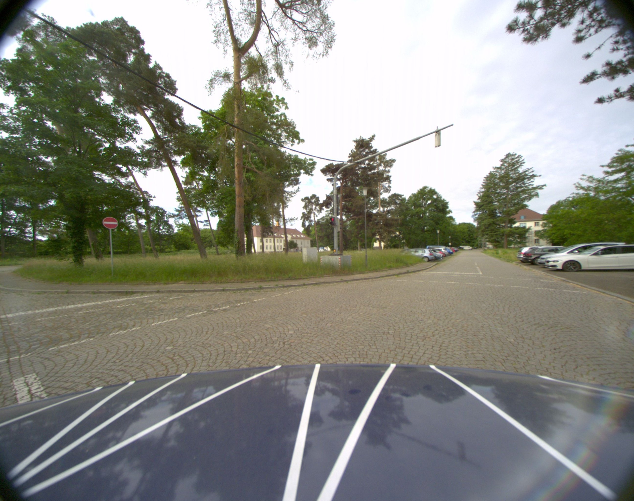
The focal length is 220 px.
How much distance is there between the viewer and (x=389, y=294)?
797 centimetres

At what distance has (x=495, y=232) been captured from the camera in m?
70.5

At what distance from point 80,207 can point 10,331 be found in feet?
41.0

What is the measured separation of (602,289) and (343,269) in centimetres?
1018

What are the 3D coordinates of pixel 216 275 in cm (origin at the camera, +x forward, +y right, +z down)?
(1109, -508, 111)

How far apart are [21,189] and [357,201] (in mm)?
24198

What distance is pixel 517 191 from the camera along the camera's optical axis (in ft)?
231

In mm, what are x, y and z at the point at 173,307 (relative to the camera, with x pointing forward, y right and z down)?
(7107, -4630, 1733)

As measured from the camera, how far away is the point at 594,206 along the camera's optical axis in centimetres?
1952

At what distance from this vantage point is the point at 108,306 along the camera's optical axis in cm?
729

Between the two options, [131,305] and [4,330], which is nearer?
[4,330]

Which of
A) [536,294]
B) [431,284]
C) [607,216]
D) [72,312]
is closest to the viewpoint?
[72,312]

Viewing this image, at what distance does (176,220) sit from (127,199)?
139 ft

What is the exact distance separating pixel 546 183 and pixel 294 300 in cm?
8947

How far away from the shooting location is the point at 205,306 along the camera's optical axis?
7149mm

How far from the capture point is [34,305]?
25.2ft

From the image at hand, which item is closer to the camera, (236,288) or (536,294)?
(536,294)

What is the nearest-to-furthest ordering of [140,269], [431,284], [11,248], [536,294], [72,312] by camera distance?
[72,312] < [536,294] < [431,284] < [140,269] < [11,248]

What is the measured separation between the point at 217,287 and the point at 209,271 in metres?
1.41

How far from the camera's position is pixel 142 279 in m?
10.9

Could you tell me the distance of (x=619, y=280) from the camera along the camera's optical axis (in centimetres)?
962

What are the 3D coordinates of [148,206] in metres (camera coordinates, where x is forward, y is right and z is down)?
(15.35, -11.73, -3.24)

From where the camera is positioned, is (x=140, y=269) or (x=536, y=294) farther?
(x=140, y=269)
